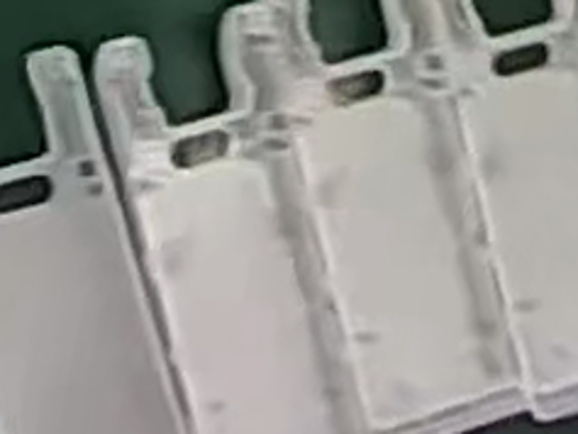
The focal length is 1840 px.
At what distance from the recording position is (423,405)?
0.414 metres

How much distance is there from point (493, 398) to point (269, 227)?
64mm

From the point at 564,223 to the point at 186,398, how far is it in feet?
0.324

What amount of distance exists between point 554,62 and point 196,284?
9.7cm

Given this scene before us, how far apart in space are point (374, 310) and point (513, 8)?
7.4 centimetres

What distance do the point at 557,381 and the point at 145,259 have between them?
0.099 m

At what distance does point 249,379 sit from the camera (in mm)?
400

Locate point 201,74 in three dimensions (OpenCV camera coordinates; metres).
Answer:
(-0.019, -0.030, 0.394)

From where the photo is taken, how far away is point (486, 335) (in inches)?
16.56

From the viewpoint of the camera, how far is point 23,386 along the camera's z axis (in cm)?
39.0

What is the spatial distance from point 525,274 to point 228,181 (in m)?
0.076

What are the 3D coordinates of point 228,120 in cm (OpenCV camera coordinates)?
(-1.3, -2.1, 39.4)

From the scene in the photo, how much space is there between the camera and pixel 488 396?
0.413 metres

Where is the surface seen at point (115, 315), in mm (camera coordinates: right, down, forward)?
(-38, 21, 398)

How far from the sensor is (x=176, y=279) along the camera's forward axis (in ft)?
1.285

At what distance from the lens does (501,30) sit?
0.412 metres

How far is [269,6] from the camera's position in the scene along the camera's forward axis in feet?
1.288

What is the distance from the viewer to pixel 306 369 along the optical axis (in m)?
0.406
